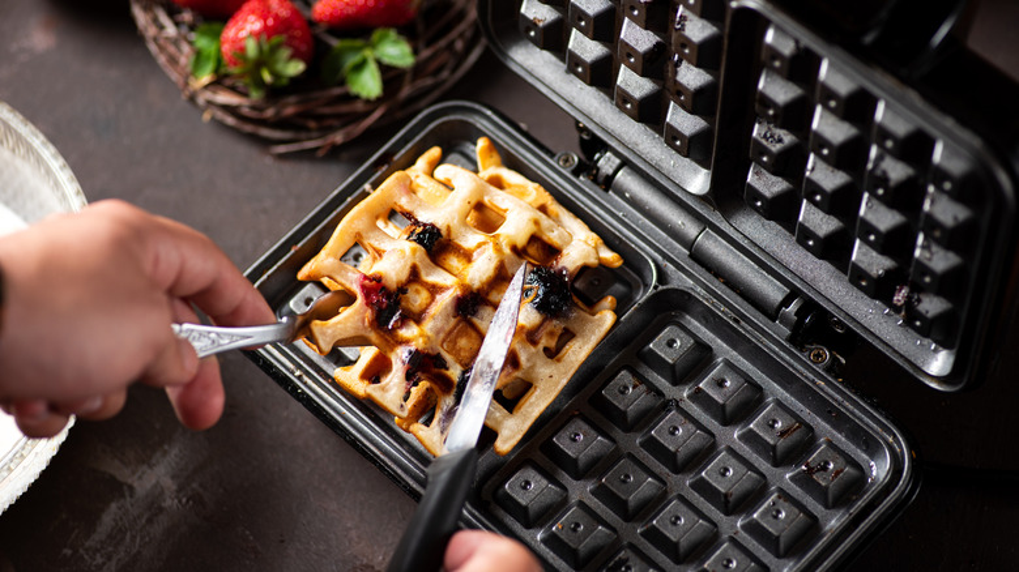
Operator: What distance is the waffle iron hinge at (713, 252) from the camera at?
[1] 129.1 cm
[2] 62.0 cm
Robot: [2] 62.0 cm
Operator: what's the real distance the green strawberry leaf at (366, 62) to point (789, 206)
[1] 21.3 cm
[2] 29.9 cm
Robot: [1] 21.3 cm
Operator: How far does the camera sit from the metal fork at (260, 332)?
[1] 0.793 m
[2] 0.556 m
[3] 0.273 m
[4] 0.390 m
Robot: [2] 0.556 m
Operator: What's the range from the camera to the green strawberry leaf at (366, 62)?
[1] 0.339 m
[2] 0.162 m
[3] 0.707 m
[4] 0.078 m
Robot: [3] 0.707 m
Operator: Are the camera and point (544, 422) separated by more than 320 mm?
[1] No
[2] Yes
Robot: [2] Yes
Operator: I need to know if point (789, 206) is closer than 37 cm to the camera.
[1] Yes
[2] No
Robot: [2] No
